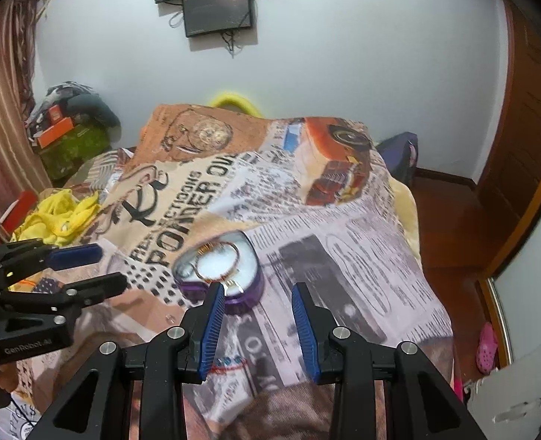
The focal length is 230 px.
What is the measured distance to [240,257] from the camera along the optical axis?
10.00 inches

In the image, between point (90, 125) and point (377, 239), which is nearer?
point (377, 239)

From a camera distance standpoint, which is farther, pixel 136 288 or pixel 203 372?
pixel 136 288

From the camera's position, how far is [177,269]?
0.243 m

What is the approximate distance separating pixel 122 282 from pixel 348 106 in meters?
1.504

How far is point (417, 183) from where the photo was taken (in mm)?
1520

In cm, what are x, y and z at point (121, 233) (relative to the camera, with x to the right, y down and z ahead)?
(-22.7, 1.8, 29.9)

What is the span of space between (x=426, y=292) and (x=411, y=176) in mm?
1256

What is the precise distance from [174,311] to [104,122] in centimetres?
175.0

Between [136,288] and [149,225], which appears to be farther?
[149,225]

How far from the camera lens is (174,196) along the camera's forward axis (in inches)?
15.03

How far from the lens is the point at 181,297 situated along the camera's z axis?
0.800ft

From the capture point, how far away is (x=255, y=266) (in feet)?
0.768

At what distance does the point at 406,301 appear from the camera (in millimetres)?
218

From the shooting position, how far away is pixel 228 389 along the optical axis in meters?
0.159

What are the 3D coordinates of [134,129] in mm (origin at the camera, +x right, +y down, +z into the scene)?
(-1005, -699, 1426)

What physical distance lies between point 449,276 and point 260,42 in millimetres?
1649

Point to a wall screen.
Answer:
[218,11]

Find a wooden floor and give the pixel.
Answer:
[455, 240]
